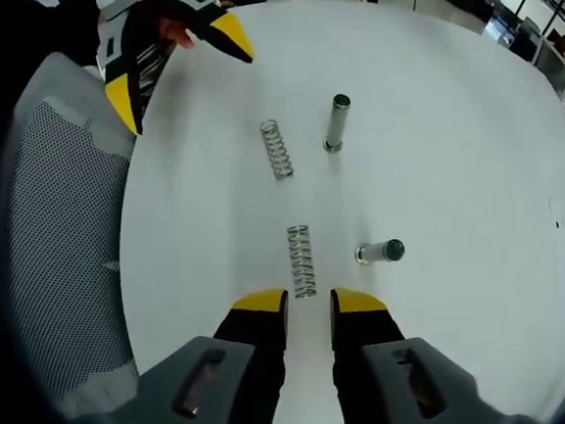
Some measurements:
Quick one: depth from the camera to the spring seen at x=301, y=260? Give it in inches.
I'd estimate 6.1 in.
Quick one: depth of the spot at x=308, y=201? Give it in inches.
I'd estimate 6.5 in.
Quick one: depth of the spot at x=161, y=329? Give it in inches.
I'd estimate 5.9 in.
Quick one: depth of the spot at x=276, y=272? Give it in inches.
I'd estimate 6.1 in.
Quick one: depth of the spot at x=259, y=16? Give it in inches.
I'd estimate 9.8 in.
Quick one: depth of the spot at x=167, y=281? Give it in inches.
I'd estimate 6.3 in.
